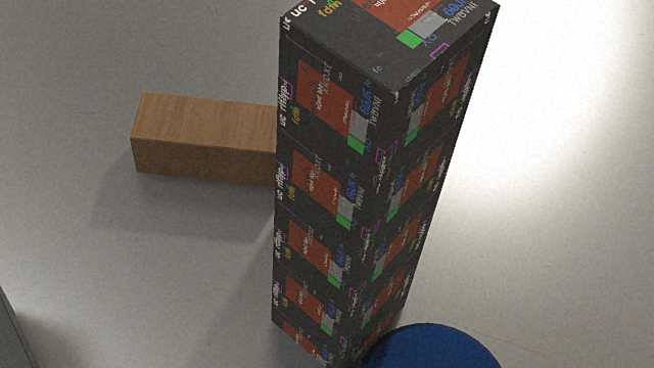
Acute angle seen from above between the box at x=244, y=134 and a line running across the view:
5 degrees
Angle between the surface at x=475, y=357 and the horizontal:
0 degrees
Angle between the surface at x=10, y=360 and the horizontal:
0 degrees
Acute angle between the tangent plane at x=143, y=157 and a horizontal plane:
90 degrees
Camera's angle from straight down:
35 degrees
